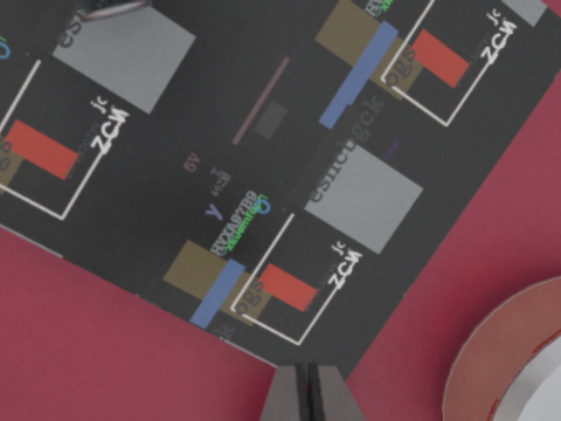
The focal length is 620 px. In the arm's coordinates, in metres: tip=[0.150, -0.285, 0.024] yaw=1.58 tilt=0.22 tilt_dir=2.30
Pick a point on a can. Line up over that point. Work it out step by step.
Can: pixel (553, 356)
Going straight down, the gripper lands at: (269, 304)
Offset right in the picture ~ 0.075 m
Offset up in the picture ~ -0.012 m
Picture right, in the arm's axes = (cos(yaw), sin(yaw)) = (cos(1.58), sin(1.58)) = (-0.009, 1.000)
Picture up, in the arm's axes = (-sin(yaw), cos(yaw)) = (-1.000, -0.009)
Move = offset right * picture right + offset up * picture up = 0.075 * (-0.009, 1.000) + (-0.012) * (-1.000, -0.009) = (0.011, 0.075) m
New position = tip + move = (0.150, -0.285) + (0.011, 0.075) = (0.161, -0.210) m
Distance to move = sqrt(0.011**2 + 0.075**2) = 0.076 m
Lined up to begin with (within 0.02 m)? 0.076 >= 0.02, so no
